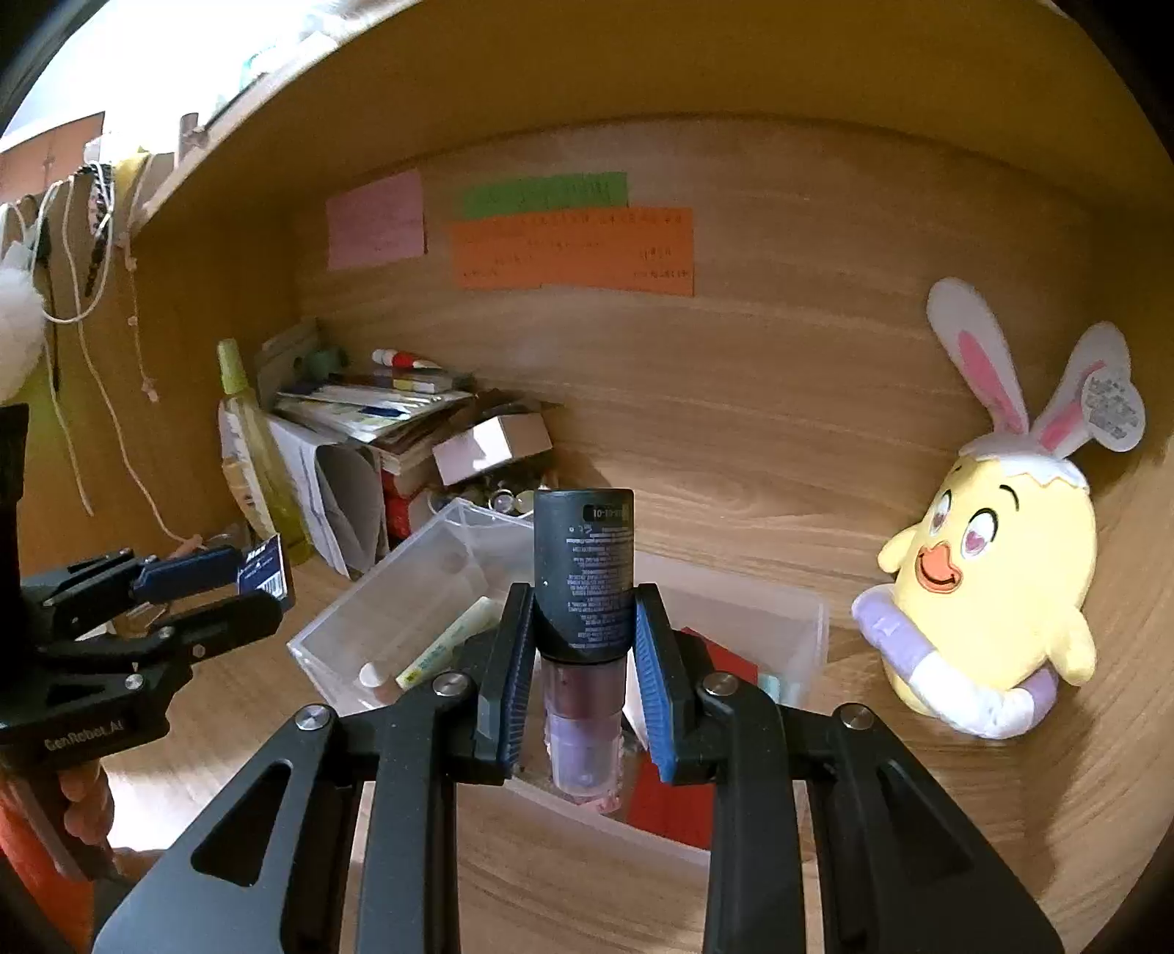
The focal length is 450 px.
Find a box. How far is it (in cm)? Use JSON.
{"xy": [495, 442], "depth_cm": 33.5}
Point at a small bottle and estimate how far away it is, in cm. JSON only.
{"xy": [254, 445], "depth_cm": 31.5}
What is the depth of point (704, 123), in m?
0.222
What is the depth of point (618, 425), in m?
0.367
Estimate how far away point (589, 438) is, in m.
0.384
